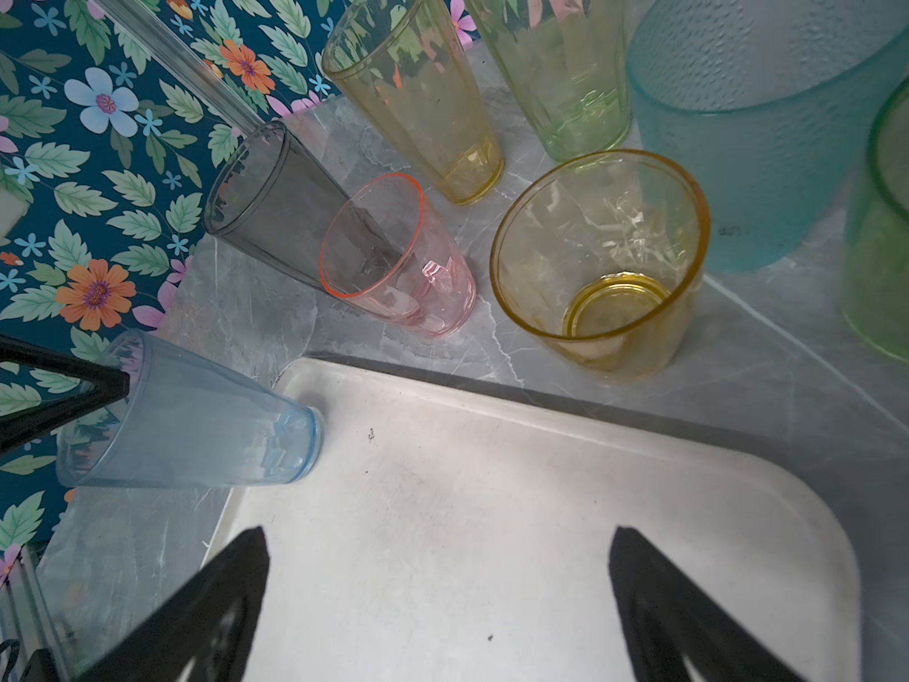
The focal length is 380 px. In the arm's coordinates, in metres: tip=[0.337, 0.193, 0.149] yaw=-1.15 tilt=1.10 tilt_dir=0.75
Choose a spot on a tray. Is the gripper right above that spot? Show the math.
Tray: at (438, 538)
Where the gripper would land: (573, 559)
Error right in the picture ≈ -0.078 m
Error up in the picture ≈ 0.012 m
Picture right, in the arm's axes = (cos(yaw), sin(yaw)) = (cos(-1.15), sin(-1.15)) = (0.408, -0.913)
Picture up, in the arm's axes = (-sin(yaw), cos(yaw)) = (0.913, 0.408)
Move = error right × picture right + error up × picture up = -0.078 × (0.408, -0.913) + 0.012 × (0.913, 0.408) = (-0.021, 0.076) m
New position = tip + move = (0.337, 0.193) + (-0.021, 0.076) = (0.316, 0.269) m
Distance to move = √((-0.021)² + 0.076²) = 0.079 m
Lined up (within 0.02 m)? 0.079 ≥ 0.02, so no
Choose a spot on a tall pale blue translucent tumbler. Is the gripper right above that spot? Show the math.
Tall pale blue translucent tumbler: at (200, 429)
Where the gripper would land: (573, 559)
Error right in the picture ≈ -0.183 m
Error up in the picture ≈ 0.066 m
Picture right, in the arm's axes = (cos(yaw), sin(yaw)) = (cos(-1.15), sin(-1.15)) = (0.408, -0.913)
Picture up, in the arm's axes = (-sin(yaw), cos(yaw)) = (0.913, 0.408)
Move = error right × picture right + error up × picture up = -0.183 × (0.408, -0.913) + 0.066 × (0.913, 0.408) = (-0.014, 0.194) m
New position = tip + move = (0.337, 0.193) + (-0.014, 0.194) = (0.323, 0.387) m
Distance to move = √((-0.014)² + 0.194²) = 0.195 m
Lined up (within 0.02 m)? 0.195 ≥ 0.02, so no
